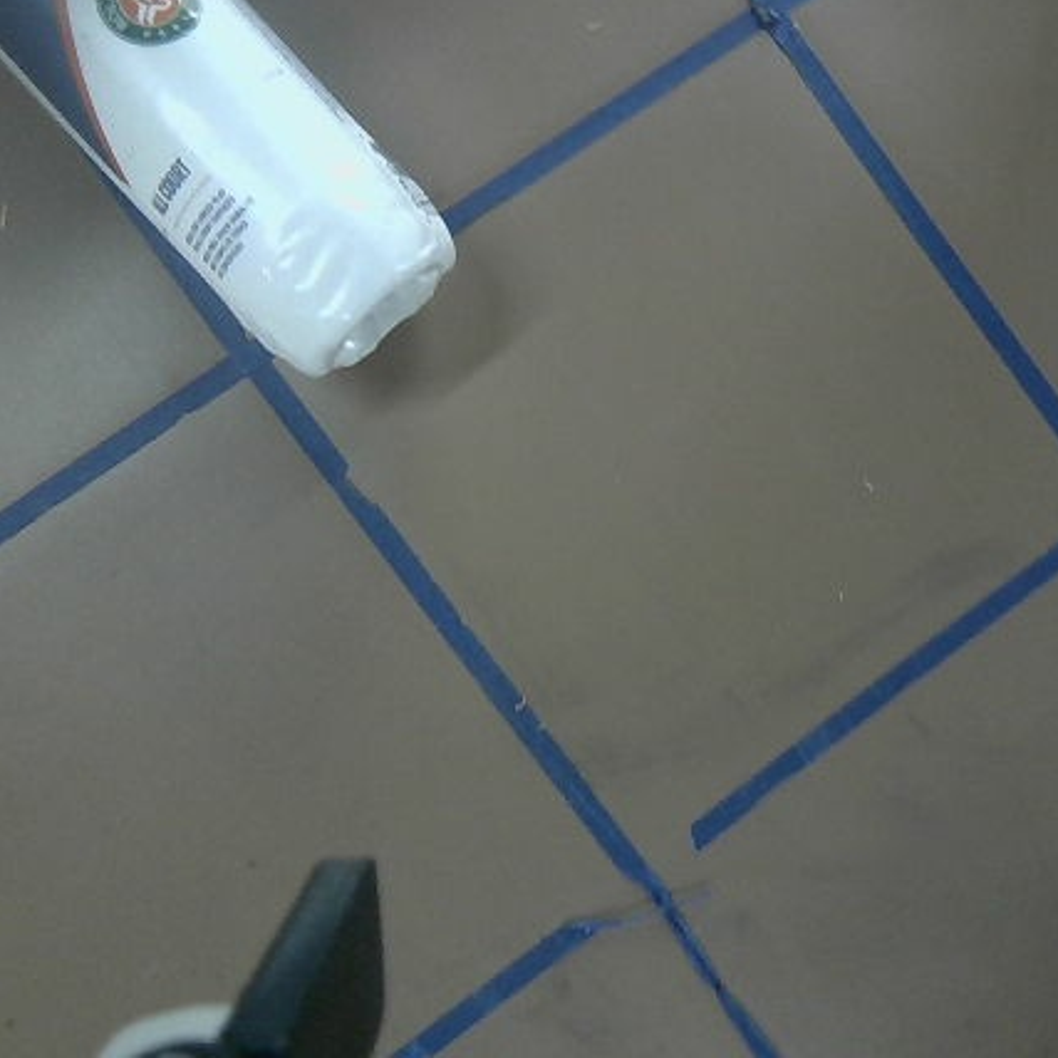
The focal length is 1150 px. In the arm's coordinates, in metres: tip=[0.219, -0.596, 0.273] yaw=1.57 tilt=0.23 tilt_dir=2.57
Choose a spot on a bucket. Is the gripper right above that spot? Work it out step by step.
Bucket: at (162, 92)
Where the gripper would land: (585, 688)
Error right in the image ≈ -0.132 m
Error up in the image ≈ 0.194 m
Image right, in the arm's axes = (cos(yaw), sin(yaw)) = (cos(1.57), sin(1.57)) = (0.001, 1.000)
Image up, in the arm's axes = (-sin(yaw), cos(yaw)) = (-1.000, 0.001)
Move = error right × image right + error up × image up = -0.132 × (0.001, 1.000) + 0.194 × (-1.000, 0.001) = (-0.194, -0.132) m
New position = tip + move = (0.219, -0.596) + (-0.194, -0.132) = (0.025, -0.728) m
Length of the move = √((-0.194)² + (-0.132)²) = 0.235 m
Lined up (within 0.02 m)? 0.235 ≥ 0.02, so no
